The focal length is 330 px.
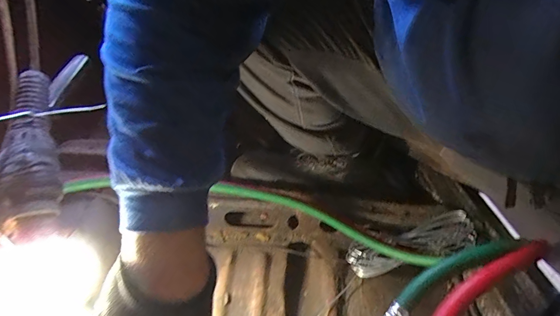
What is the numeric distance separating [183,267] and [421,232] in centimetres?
40.1

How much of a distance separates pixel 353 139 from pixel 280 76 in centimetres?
18.6

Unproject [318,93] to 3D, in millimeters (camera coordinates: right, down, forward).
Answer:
(49, -82, 424)

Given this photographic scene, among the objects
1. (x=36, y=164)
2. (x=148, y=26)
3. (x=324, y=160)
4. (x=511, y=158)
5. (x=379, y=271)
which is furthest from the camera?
(x=324, y=160)

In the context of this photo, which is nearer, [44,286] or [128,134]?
[128,134]

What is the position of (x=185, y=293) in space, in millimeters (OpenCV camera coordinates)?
(-78, 112, 275)

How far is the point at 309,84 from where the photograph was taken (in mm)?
412

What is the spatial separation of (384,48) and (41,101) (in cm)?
39.0

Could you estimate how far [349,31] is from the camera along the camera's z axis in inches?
14.68

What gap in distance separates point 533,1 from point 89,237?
493 millimetres

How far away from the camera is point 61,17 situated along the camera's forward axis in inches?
17.24

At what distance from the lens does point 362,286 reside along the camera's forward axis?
0.499m

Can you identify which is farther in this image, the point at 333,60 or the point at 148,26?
the point at 333,60

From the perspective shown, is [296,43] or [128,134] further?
[296,43]

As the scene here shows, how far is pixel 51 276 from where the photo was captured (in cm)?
37.9

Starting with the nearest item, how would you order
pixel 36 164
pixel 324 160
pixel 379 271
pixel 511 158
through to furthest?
pixel 511 158
pixel 36 164
pixel 379 271
pixel 324 160

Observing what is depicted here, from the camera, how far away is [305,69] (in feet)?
1.295

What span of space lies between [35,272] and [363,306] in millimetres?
416

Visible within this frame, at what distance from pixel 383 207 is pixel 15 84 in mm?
537

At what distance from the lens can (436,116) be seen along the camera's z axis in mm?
308

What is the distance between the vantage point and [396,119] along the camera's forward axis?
442mm

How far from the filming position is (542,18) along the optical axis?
7.70 inches

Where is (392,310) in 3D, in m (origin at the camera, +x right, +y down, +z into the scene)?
(0.078, 0.106, 0.230)
